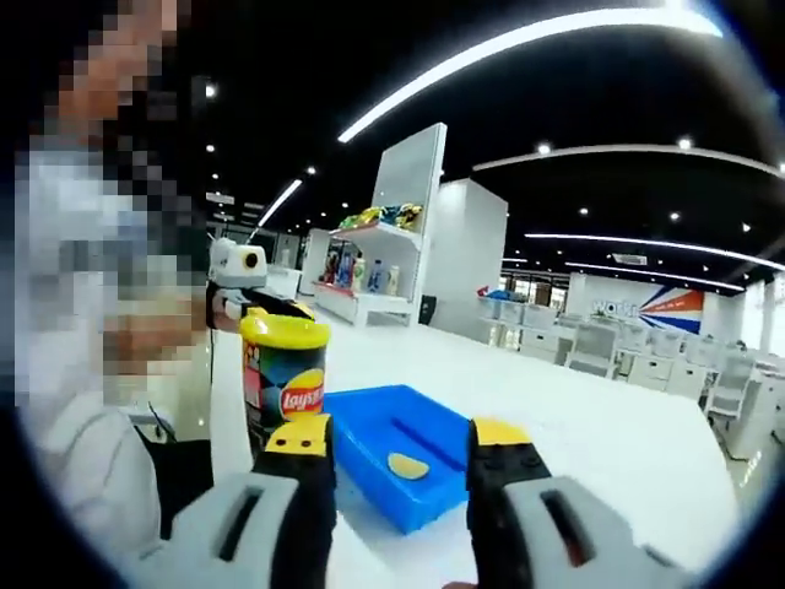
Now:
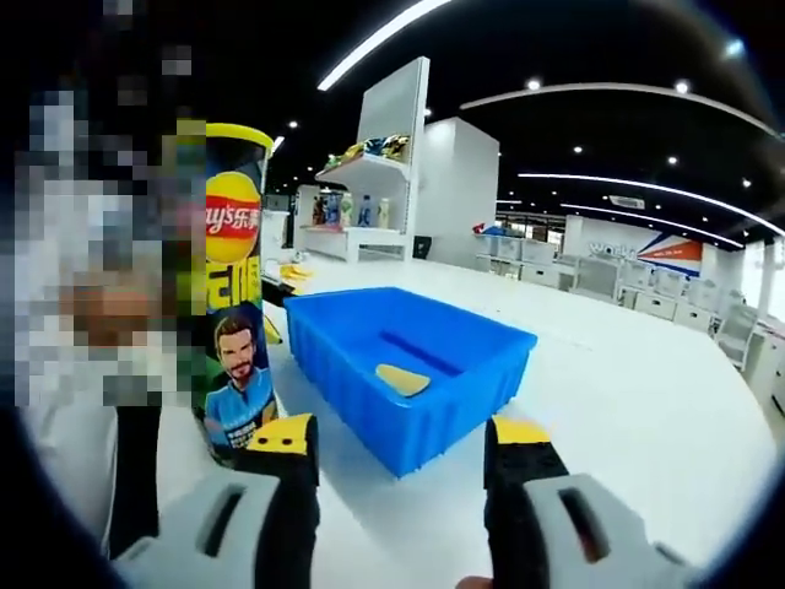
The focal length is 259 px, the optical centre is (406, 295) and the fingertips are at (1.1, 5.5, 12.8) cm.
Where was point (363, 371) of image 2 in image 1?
[376, 460]
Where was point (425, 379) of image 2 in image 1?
[425, 467]
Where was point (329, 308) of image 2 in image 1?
[348, 403]
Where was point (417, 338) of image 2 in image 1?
[420, 427]
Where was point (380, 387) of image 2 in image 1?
[390, 476]
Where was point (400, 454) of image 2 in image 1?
[406, 520]
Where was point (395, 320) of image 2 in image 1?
[402, 411]
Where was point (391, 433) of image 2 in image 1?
[399, 508]
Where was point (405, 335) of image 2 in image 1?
[409, 423]
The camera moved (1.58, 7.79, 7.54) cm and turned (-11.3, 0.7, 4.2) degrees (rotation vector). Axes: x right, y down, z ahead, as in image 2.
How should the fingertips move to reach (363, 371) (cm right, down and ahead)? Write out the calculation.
Same point in image 1: (376, 460)
Lens distortion: too large to triangulate
Depth by eye: about 15.1 cm
Right of the camera: about -2.6 cm
Down from the camera: about 4.6 cm
Offset = (right, down, depth) - fingertips = (-2.6, 4.6, 15.1) - (1.1, 5.5, 12.8) = (-3.7, -0.9, 2.3) cm
Would the fingertips close on that exact spot? no
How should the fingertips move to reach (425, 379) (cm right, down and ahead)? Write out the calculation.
Same point in image 1: (425, 467)
Lens distortion: too large to triangulate
Depth by eye: about 25.0 cm
Right of the camera: about 1.9 cm
Down from the camera: about 8.5 cm
Offset = (right, down, depth) - fingertips = (1.9, 8.5, 25.0) - (1.1, 5.5, 12.8) = (0.8, 3.0, 12.2) cm
Would the fingertips close on that exact spot? no
